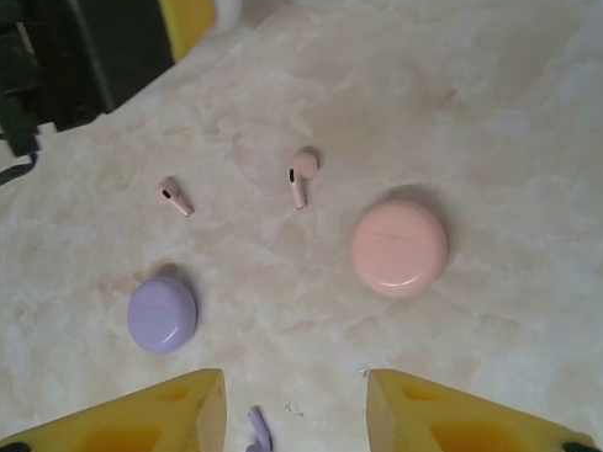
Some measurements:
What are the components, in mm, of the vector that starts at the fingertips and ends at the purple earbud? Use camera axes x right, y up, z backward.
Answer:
(-22, -101, -183)
